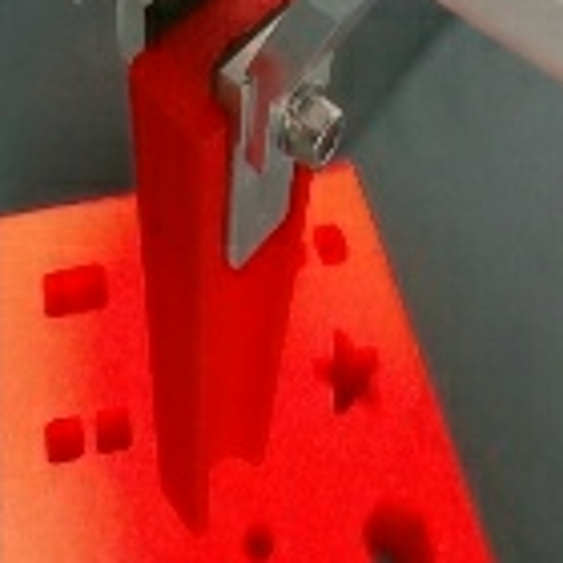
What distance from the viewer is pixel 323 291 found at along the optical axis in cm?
37.3

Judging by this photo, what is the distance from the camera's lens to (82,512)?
0.288 metres

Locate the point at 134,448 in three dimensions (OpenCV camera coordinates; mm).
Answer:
(-74, 63, 307)

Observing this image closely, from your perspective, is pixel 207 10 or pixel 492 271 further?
pixel 492 271

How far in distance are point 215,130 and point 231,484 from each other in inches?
8.09

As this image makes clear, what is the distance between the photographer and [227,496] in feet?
0.998

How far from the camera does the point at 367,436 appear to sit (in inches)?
13.15

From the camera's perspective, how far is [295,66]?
121 mm

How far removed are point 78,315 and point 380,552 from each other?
0.190 m

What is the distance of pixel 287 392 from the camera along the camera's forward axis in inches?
13.28

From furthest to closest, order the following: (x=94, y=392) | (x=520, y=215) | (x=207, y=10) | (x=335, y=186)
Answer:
(x=335, y=186), (x=520, y=215), (x=94, y=392), (x=207, y=10)

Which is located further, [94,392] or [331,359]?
[331,359]

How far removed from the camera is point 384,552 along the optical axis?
0.343 meters

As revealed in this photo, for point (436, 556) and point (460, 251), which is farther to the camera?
point (460, 251)

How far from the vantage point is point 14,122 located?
389 mm

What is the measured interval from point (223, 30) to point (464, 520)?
24.6 cm

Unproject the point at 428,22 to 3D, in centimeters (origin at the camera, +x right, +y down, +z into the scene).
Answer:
(9.6, -13.0, 44.3)

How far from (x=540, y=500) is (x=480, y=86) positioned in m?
0.192

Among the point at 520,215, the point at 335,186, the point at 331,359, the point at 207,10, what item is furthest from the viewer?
the point at 335,186

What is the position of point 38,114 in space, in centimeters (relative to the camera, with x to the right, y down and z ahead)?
(-15.8, -8.2, 39.2)

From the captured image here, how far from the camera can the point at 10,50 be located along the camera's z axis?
1.203ft

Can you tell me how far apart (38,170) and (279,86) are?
33.3cm

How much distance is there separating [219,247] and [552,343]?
25.6 centimetres
